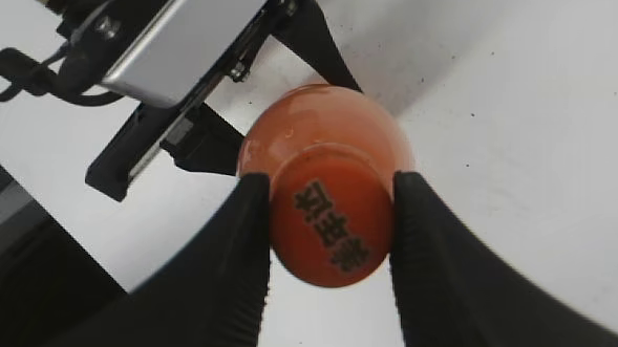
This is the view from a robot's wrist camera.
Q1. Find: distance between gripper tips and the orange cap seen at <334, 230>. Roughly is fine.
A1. 0.01 m

